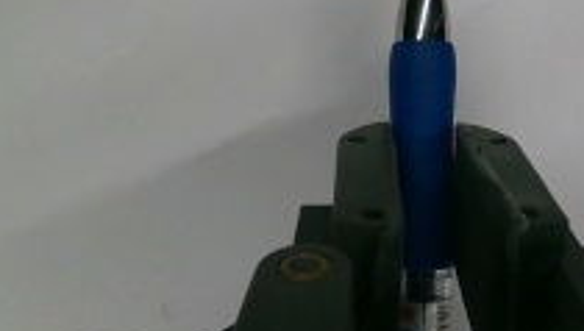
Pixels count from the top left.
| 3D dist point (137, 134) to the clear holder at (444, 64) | no clear holder in view |
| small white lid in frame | no |
| blue pen (x, y) | (421, 115) |
